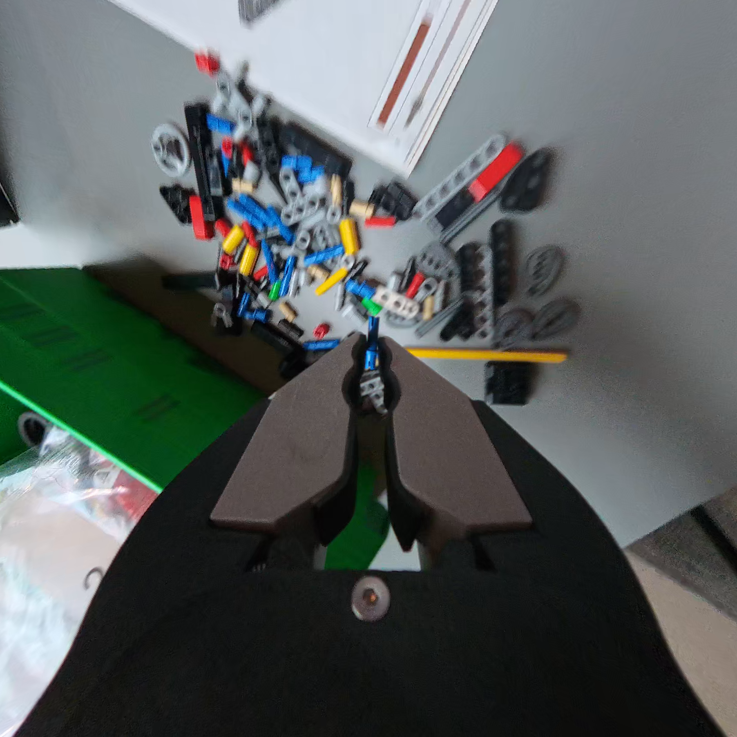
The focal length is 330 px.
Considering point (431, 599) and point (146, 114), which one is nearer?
point (431, 599)

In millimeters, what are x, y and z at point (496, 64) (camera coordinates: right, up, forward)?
(53, 124, 134)

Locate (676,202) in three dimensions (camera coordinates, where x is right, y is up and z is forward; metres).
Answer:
(0.129, 0.069, 0.135)

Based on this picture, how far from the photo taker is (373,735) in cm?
3.8

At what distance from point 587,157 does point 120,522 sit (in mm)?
320

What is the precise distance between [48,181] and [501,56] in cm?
27.8

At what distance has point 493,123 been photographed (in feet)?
0.467

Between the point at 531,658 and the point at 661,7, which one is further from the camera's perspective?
the point at 661,7

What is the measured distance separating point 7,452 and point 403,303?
369mm

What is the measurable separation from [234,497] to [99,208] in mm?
246

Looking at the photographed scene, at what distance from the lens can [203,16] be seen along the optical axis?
156mm

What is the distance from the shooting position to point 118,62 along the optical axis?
6.95 inches

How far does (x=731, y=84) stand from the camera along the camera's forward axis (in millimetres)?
118

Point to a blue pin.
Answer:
(371, 350)

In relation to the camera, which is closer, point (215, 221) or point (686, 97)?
point (686, 97)

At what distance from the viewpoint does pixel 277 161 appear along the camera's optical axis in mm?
167

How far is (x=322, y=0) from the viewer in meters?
0.141

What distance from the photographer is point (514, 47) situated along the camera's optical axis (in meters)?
0.131
